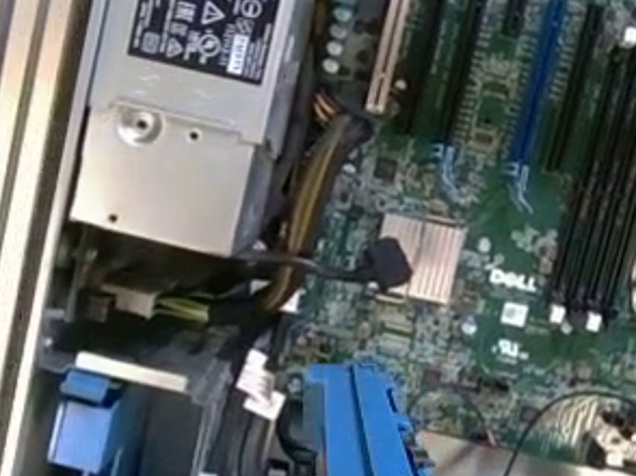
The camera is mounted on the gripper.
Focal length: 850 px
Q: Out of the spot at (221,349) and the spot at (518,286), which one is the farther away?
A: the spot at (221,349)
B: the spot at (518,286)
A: B: the spot at (518,286)
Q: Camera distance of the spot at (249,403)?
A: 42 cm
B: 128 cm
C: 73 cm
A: A: 42 cm
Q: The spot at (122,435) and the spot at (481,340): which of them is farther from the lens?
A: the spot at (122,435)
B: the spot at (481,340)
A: B: the spot at (481,340)
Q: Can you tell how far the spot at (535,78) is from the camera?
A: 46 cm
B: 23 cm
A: A: 46 cm
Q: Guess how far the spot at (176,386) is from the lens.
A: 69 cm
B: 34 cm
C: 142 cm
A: B: 34 cm
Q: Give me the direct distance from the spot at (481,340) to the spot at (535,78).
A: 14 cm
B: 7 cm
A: A: 14 cm
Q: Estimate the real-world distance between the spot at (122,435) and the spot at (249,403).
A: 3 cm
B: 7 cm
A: B: 7 cm
